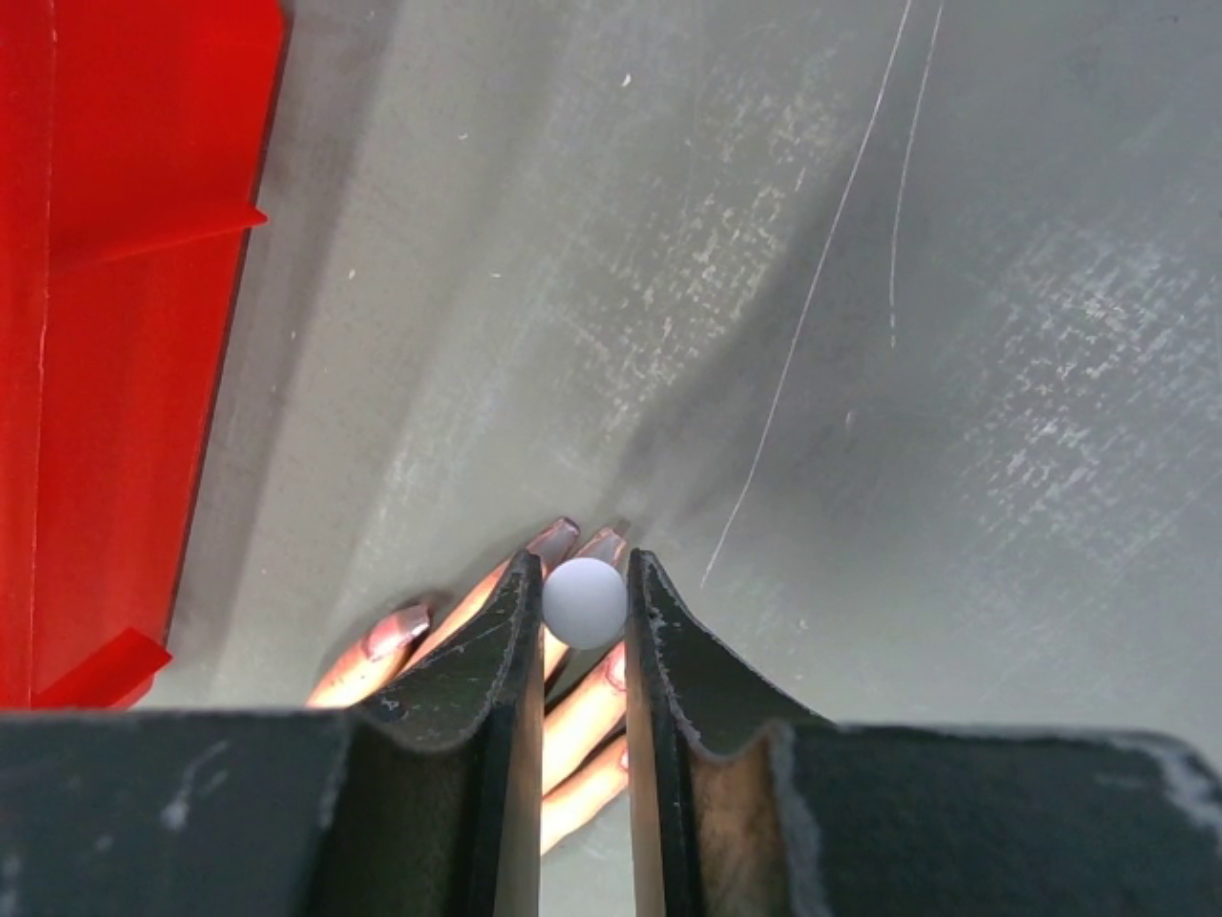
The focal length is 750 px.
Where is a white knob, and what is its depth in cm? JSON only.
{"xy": [585, 608], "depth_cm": 13.1}
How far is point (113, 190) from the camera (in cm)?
13.1
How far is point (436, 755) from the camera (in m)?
0.042
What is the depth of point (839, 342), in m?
0.145
